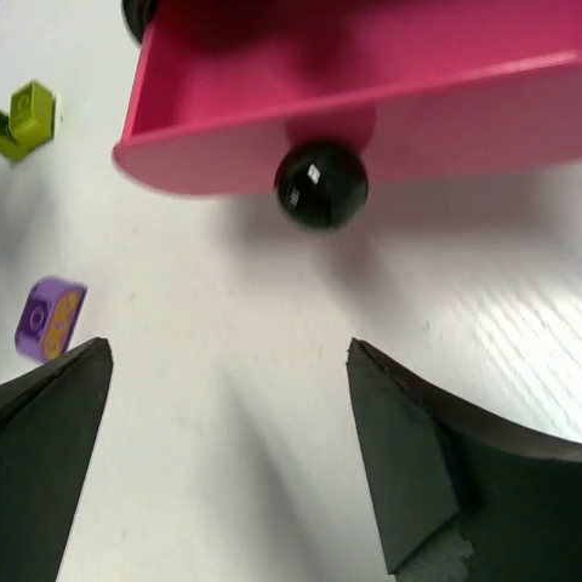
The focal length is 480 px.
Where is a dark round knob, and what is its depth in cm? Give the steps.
Location: (323, 187)
Endpoints: (289, 217), (353, 153)
Size in pixels = √((353 − 289)² + (217 − 153)²) = 91 px
Physical size ≈ 2.8 cm
Depth = focal length × physical size ÷ size in pixels = 480 × 2.8 ÷ 91 = 14.8 cm
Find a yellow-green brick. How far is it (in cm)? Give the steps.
Location: (32, 115)
Endpoints: (32, 81), (32, 148)
Size in pixels = 148 − 81 = 67 px
Physical size ≈ 5.6 cm
Depth = focal length × physical size ÷ size in pixels = 480 × 5.6 ÷ 67 = 40.1 cm
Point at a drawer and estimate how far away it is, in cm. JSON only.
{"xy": [292, 114], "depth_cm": 14.0}
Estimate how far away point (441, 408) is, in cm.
9.2
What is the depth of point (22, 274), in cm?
38.6
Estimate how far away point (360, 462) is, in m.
0.219
